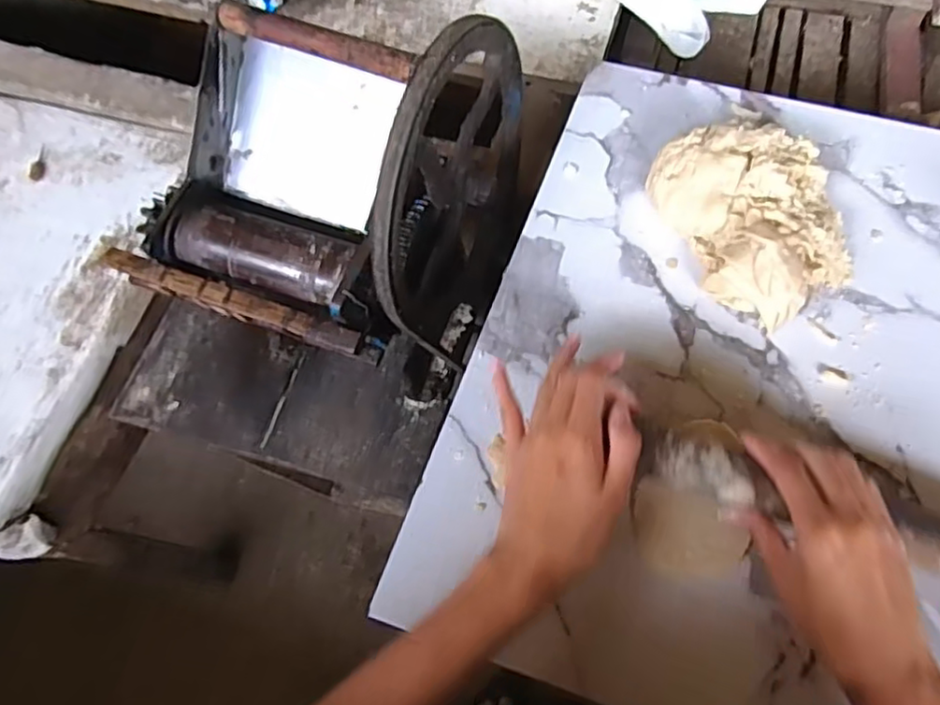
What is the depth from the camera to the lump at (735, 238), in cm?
49.0
